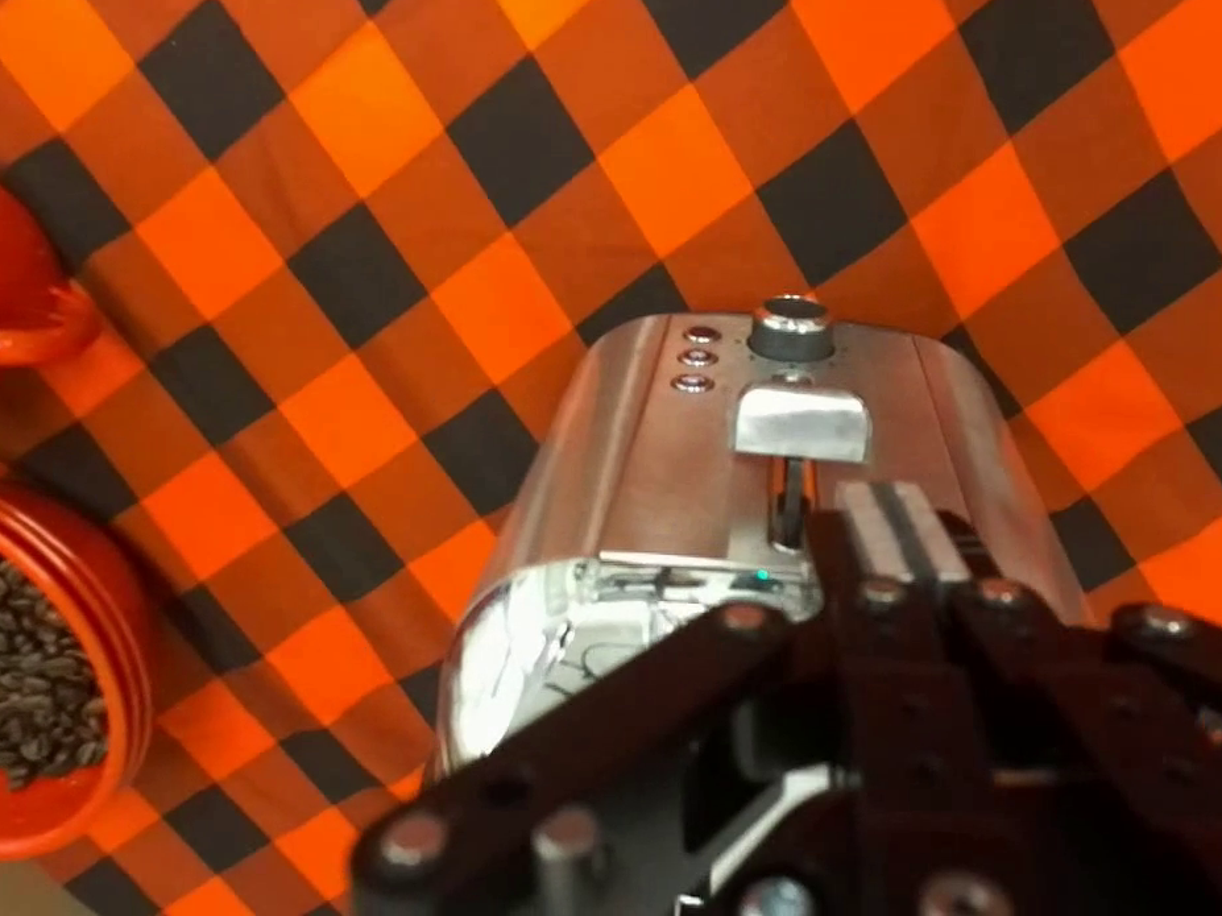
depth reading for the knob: 11.0 inches.
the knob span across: 0.9 inches.
